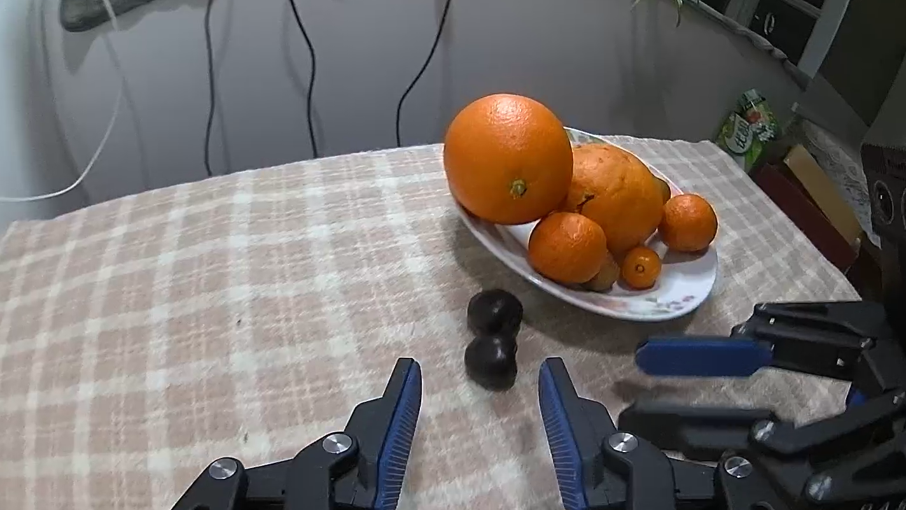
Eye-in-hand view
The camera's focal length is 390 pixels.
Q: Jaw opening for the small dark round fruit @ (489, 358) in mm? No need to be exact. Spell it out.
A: Twenty-two millimetres
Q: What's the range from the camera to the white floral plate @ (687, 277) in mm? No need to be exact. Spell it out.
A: Two hundred twelve millimetres
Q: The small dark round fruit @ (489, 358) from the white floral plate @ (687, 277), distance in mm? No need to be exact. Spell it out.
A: One hundred thirty-four millimetres
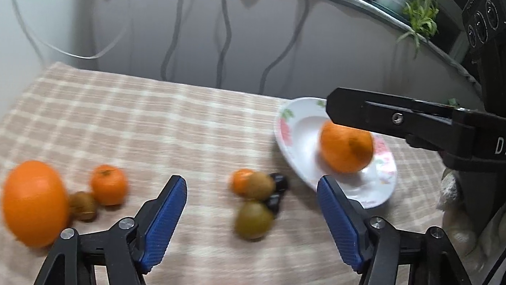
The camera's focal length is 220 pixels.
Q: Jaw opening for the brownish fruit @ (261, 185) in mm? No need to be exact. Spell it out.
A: Twenty-five millimetres
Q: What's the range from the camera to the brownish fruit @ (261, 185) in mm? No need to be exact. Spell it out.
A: One hundred eighty-seven millimetres
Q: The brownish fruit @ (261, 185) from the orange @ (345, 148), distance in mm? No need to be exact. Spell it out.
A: One hundred four millimetres
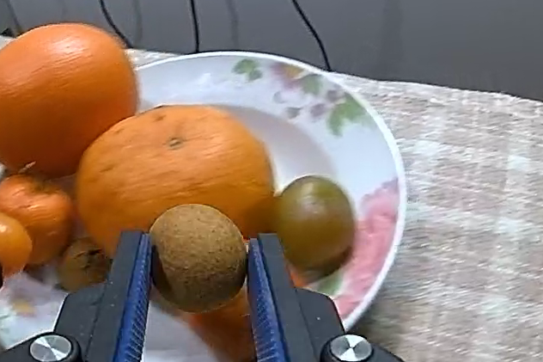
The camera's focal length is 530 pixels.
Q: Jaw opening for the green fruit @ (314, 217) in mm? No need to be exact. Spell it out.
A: Twenty-nine millimetres
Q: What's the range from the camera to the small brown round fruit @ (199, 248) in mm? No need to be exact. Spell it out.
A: One hundred seventeen millimetres
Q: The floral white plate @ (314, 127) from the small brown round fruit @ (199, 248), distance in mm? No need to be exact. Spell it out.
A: One hundred thirty millimetres
